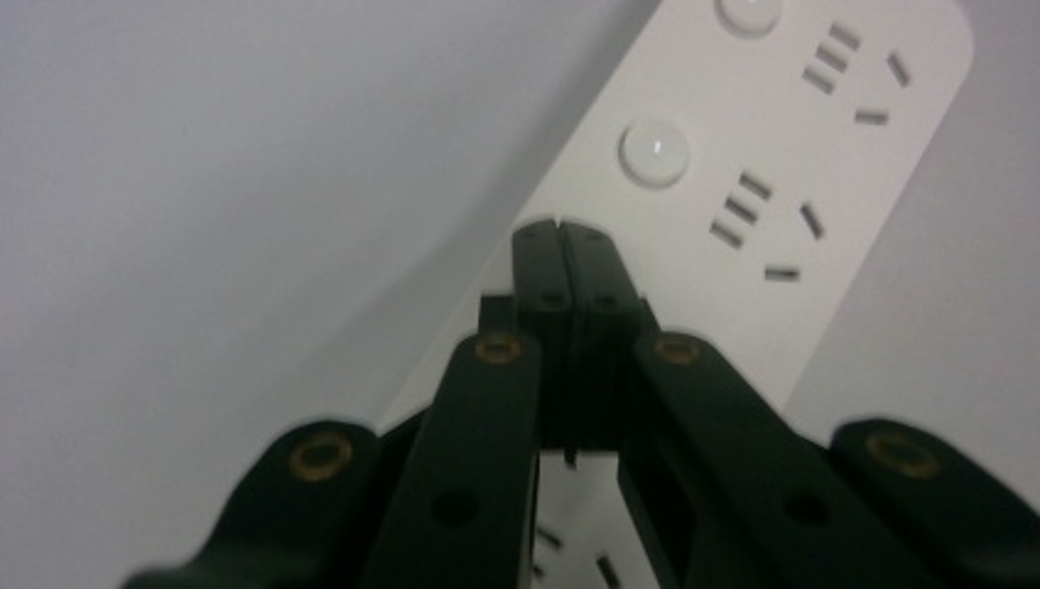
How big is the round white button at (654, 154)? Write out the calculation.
Real size ≈ 1.5 cm
Edge pixels: (621, 154), (688, 154)
Apparent size = 688 - 621 = 67 px
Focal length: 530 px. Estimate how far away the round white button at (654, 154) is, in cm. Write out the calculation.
Depth = focal length × real size / apparent size = 530 × 1.5 / 67 = 11.9 cm
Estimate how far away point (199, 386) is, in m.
0.13
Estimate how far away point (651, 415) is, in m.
0.07
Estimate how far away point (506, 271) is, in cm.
9.9
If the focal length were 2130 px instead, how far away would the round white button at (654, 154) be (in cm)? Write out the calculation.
Depth = focal length × real size / apparent size = 2130 × 1.5 / 67 = 47.7 cm
